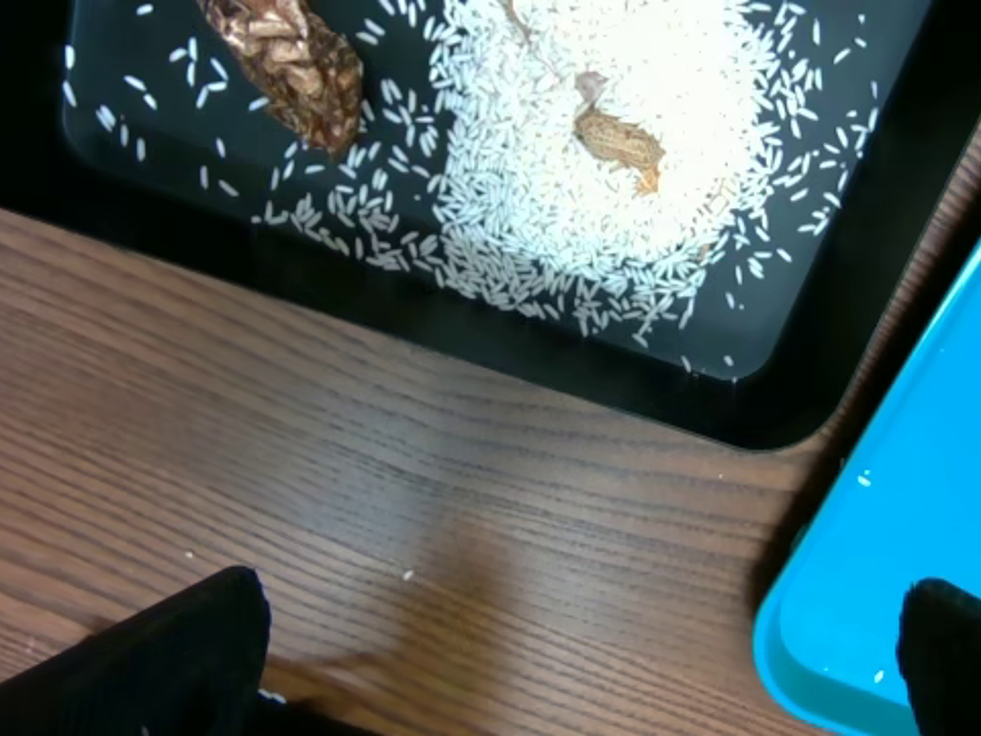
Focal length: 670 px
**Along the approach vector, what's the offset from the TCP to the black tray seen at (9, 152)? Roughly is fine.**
13cm forward.

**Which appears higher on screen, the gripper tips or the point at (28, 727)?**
The gripper tips are higher in the 2D image.

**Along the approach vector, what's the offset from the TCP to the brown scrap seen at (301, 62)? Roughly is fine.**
13cm forward.

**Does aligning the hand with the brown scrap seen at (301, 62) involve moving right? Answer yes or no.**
No.

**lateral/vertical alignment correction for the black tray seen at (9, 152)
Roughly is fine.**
Move the gripper 17cm left and 4cm up.

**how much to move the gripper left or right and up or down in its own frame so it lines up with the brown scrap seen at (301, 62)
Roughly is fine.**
Go 8cm left and 7cm up.

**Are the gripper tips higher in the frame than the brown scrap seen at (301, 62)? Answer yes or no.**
No.

